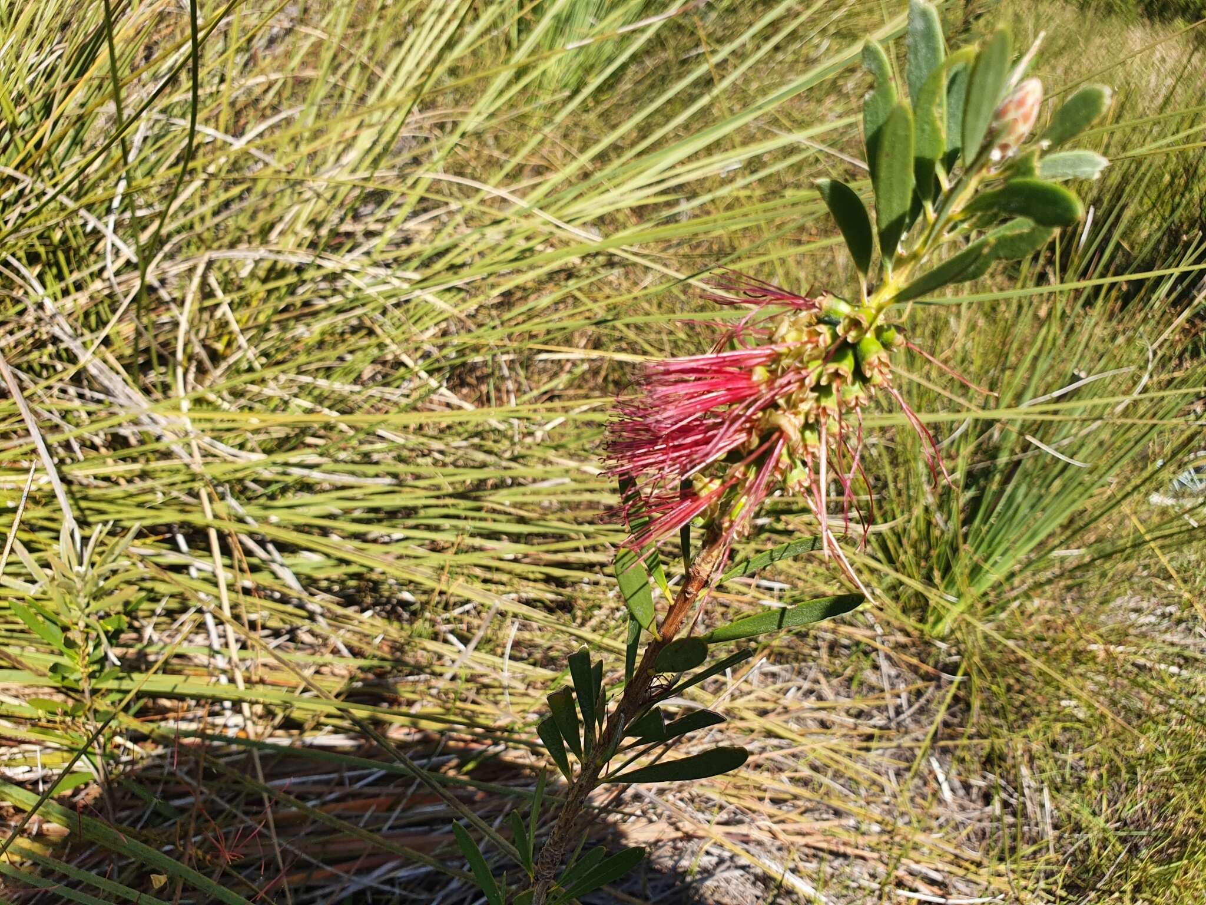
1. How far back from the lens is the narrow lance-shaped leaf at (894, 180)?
0.296m
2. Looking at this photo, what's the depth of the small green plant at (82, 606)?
0.535m
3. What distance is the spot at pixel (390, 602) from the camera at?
0.717m
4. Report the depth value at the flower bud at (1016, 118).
0.283m
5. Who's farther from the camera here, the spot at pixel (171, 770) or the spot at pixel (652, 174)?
the spot at pixel (652, 174)
